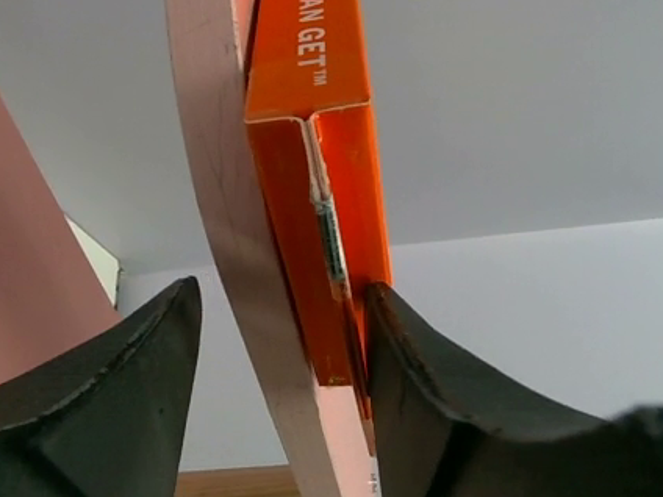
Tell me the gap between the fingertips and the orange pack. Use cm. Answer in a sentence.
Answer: The gap is 4.9 cm.
